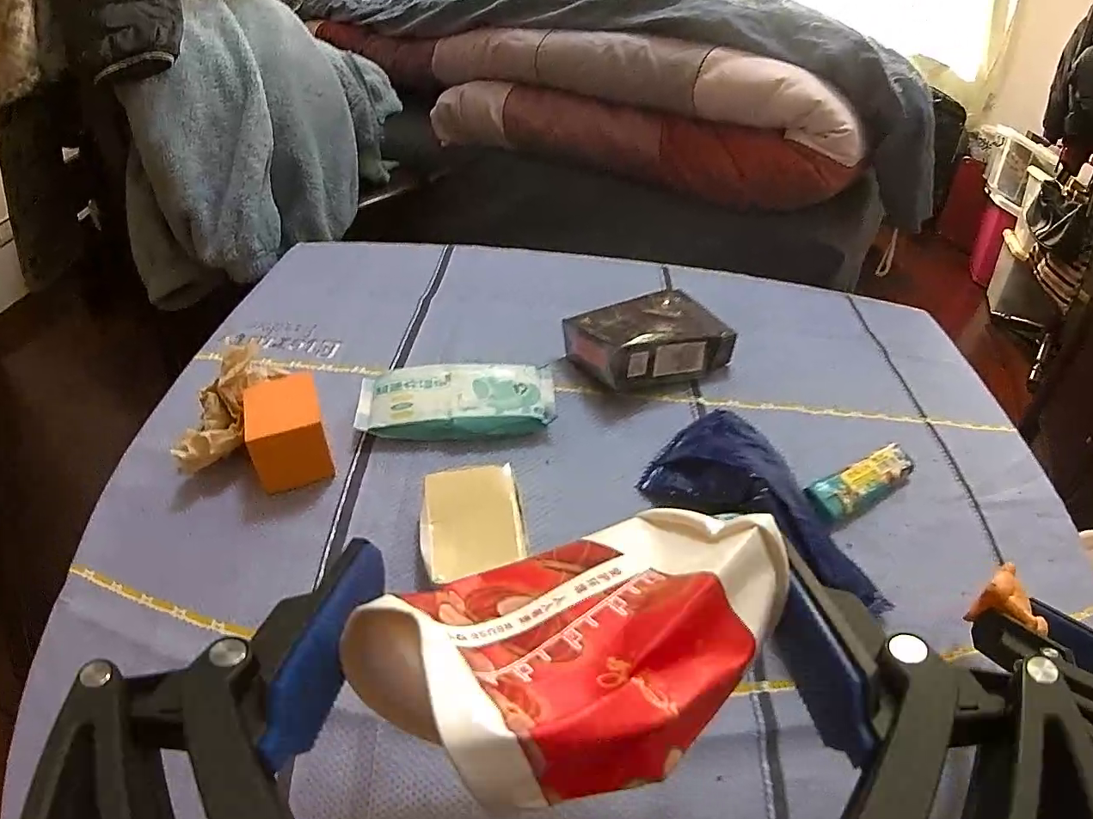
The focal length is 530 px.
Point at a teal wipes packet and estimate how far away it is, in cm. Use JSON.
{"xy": [441, 400], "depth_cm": 24.4}
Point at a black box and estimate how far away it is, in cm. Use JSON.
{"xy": [656, 338], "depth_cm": 27.0}
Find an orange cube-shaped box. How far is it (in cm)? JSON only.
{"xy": [284, 430], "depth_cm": 19.2}
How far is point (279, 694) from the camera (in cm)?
6.1
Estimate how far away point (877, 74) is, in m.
0.37
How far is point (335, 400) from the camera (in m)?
0.26
